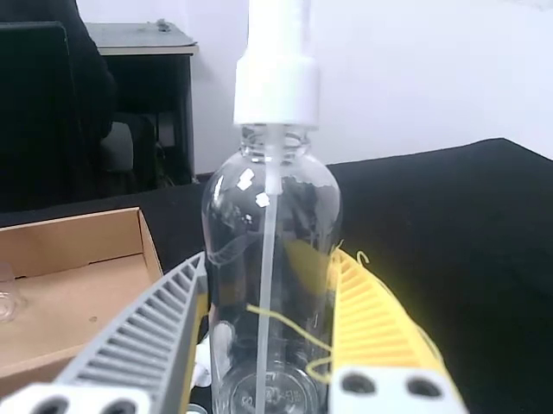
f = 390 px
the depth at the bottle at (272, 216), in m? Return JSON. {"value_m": 0.10}
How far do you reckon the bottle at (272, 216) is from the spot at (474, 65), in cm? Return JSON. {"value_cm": 82}
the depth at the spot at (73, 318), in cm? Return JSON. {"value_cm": 34}
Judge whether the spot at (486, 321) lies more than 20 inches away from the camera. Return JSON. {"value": false}
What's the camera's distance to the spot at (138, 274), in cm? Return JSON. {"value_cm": 39}
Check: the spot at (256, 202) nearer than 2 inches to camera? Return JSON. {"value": false}
